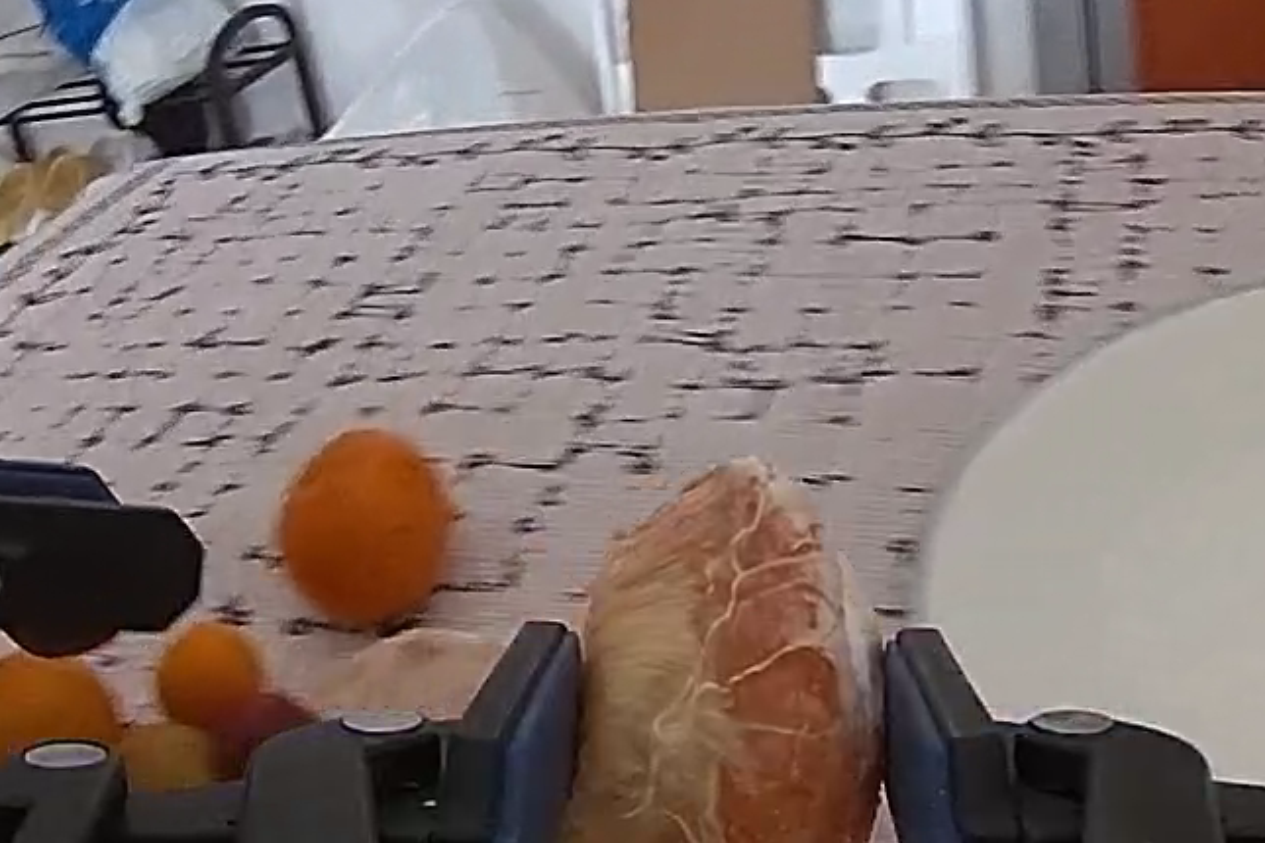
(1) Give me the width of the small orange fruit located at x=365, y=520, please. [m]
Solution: Looks like 0.041 m.
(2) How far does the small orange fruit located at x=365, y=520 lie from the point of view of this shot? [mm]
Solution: I'd say 301 mm.
